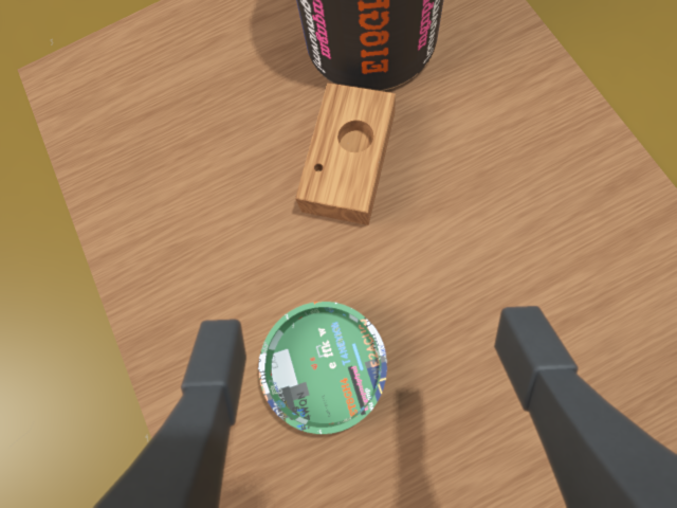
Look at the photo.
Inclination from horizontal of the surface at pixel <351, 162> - 0 deg
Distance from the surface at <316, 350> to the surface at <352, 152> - 0.097 meters
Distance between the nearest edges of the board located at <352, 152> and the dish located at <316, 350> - 0.044 meters
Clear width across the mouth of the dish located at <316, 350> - 0.052 meters
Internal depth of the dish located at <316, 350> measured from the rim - 0.011 meters
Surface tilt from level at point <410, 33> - 90 deg
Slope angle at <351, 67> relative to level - 90 deg
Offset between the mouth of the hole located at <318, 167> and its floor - 0.007 meters
